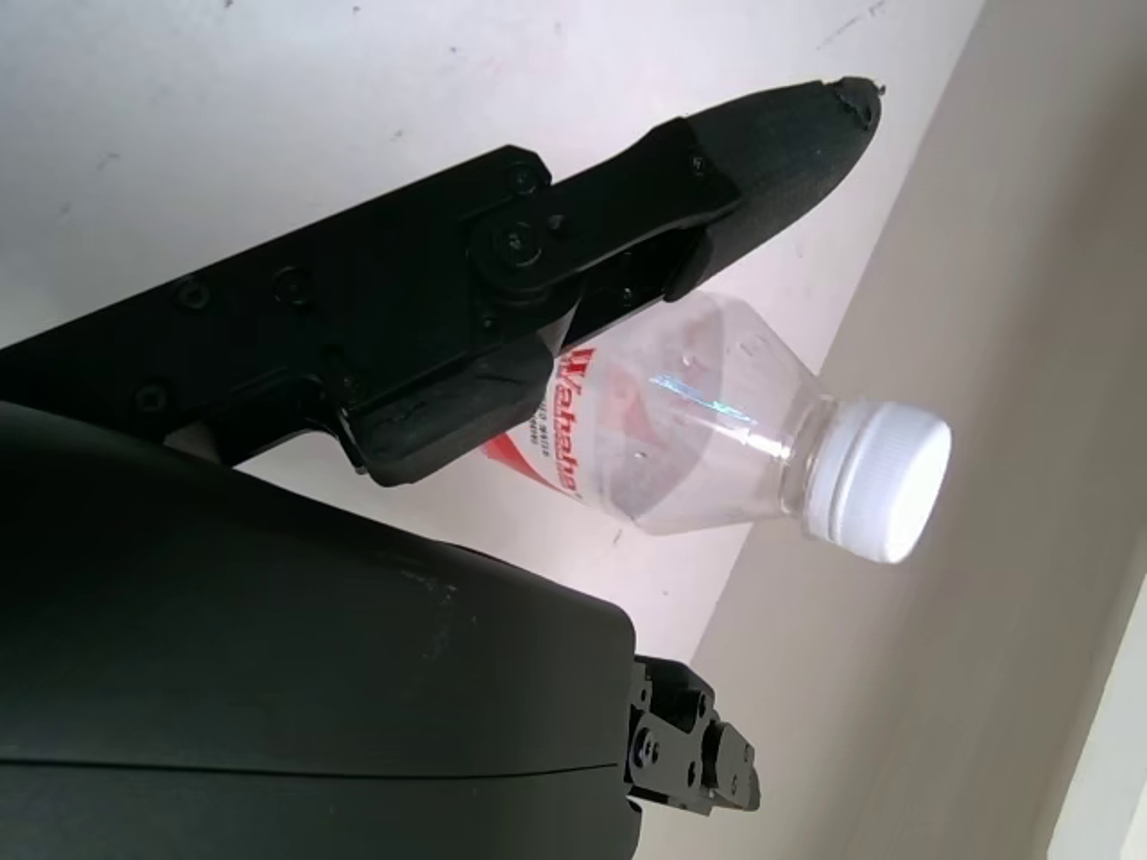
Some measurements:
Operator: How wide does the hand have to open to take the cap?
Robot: A grasp on the cap requires a jaw opening of about 1.0 in.
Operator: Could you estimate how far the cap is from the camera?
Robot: From the viewpoint of this photo, the cap is 5.5 in away.
